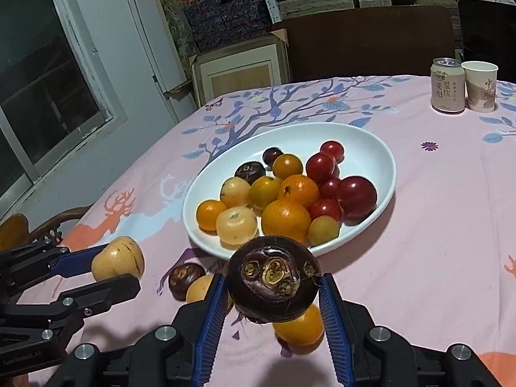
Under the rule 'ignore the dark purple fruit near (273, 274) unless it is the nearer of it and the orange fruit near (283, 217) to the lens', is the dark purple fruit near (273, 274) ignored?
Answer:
no
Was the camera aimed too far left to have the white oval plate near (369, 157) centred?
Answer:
yes
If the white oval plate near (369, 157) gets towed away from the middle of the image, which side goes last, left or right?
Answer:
left
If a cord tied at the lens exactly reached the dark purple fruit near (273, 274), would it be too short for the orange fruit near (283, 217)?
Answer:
yes
